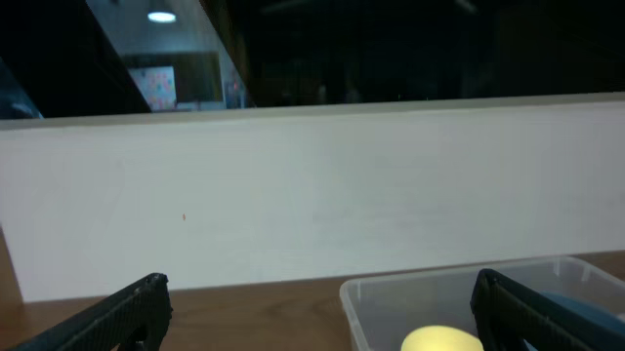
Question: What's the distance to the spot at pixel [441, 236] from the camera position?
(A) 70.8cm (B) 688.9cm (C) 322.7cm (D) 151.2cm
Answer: (A) 70.8cm

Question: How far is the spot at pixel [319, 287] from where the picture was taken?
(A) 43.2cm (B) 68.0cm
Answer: (B) 68.0cm

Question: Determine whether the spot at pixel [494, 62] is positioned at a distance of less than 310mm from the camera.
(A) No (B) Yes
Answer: (A) No

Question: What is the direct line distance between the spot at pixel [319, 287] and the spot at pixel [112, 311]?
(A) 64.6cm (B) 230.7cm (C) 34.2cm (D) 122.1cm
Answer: (A) 64.6cm

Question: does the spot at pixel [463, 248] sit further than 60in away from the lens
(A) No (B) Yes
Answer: (A) No

